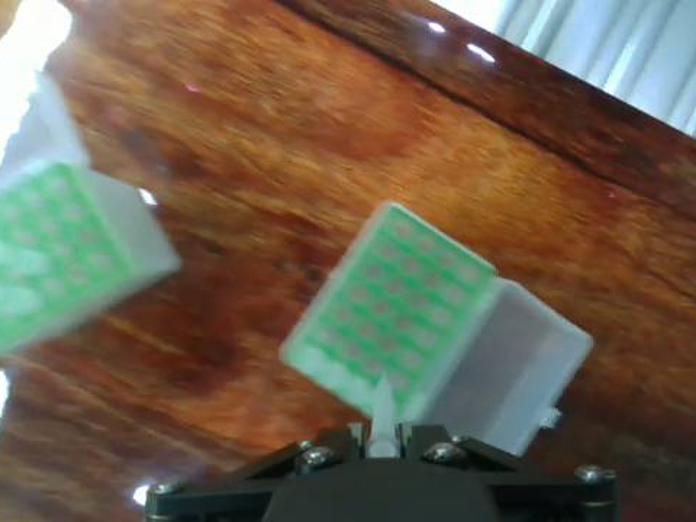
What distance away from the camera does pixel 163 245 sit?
1.833 feet

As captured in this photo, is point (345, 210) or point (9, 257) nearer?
point (9, 257)

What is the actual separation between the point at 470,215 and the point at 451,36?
0.503 feet

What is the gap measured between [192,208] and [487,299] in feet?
0.890

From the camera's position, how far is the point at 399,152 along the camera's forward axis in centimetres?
55.8

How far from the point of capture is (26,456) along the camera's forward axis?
572 mm

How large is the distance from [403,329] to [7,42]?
0.416 meters

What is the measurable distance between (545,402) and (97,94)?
1.444 feet

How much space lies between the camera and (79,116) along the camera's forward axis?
56.7 cm

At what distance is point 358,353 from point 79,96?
334 millimetres

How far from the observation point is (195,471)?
56.7 cm

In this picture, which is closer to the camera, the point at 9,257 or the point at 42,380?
the point at 9,257

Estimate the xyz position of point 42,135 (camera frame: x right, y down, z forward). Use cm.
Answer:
(-22.8, -9.4, 51.0)

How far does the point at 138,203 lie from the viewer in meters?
0.547

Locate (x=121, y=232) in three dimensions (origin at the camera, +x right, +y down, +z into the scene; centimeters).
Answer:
(-15.5, -1.9, 46.1)

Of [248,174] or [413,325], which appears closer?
[413,325]

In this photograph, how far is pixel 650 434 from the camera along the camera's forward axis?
554 millimetres

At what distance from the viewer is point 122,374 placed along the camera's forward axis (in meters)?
0.569

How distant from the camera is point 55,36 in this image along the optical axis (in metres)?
0.566

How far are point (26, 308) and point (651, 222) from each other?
485mm

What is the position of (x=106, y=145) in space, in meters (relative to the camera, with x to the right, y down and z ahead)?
(-0.202, -0.097, 0.566)
